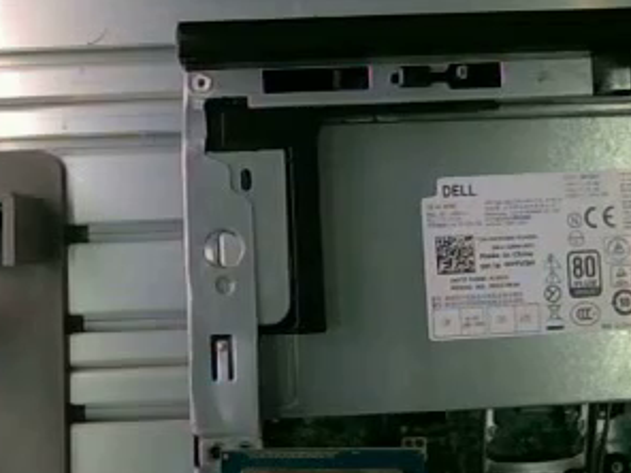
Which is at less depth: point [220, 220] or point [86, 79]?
Point [220, 220].
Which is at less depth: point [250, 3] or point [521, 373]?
Point [521, 373].
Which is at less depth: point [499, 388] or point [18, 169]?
Point [499, 388].
